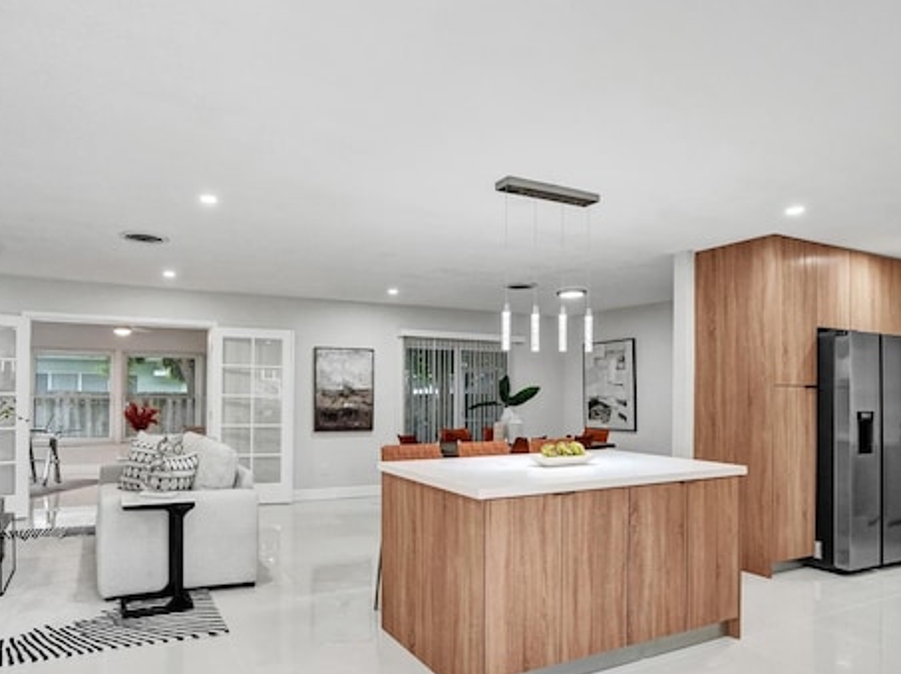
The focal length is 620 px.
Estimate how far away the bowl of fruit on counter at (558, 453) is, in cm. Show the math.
Opposite edges: (532, 458), (590, 454)
Physical span ≈ 32.3 cm
Apparent span = √((590 - 532)² + (458 - 454)²) = 58 px
Depth = focal length × physical span / apparent span = 620 × 32.3 / 58 = 345.3 cm
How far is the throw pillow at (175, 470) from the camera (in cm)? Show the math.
Opposite edges: (148, 472), (197, 472)
Physical span ≈ 32.6 cm
Apparent span = 197 - 148 = 49 px
Depth = focal length × physical span / apparent span = 620 × 32.6 / 49 = 412.5 cm
